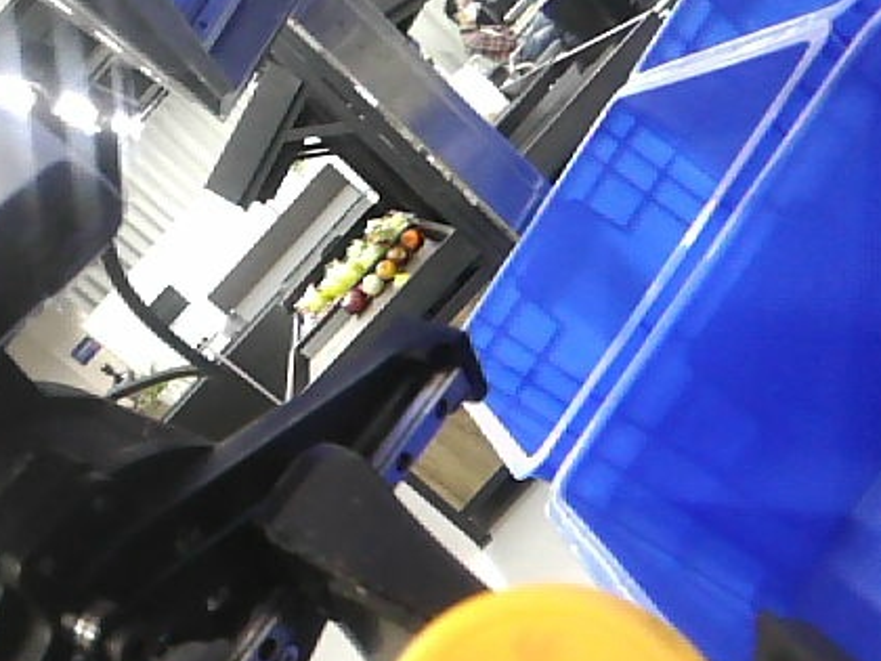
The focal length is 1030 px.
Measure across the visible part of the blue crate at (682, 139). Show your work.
True size ≈ 32.4 cm
Edges: (487, 427), (753, 38)
Size in pixels = √((753 − 487)² + (427 − 38)²) = 471 px
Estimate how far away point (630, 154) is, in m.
0.982
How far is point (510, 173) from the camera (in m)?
1.034
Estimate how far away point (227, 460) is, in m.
0.185
